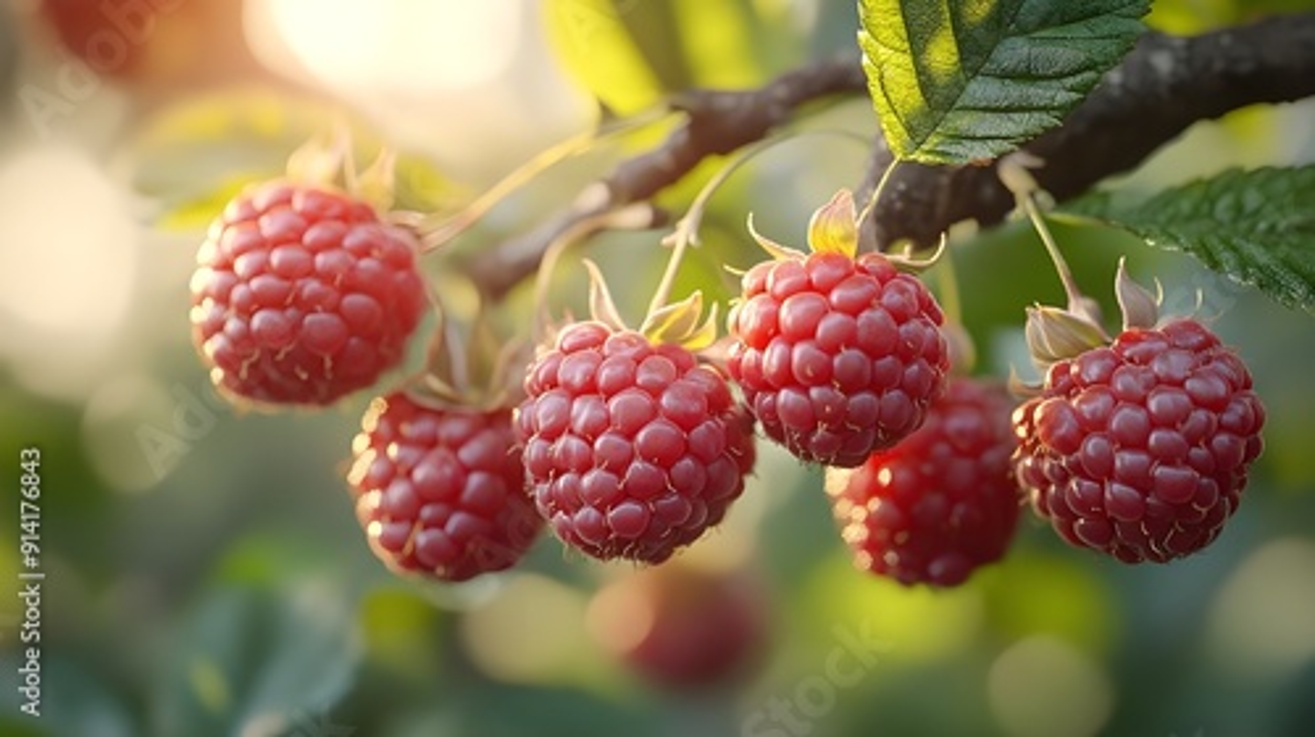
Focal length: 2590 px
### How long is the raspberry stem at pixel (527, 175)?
2.5cm

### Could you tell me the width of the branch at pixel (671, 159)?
0.7cm

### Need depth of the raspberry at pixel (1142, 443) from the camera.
20.1cm

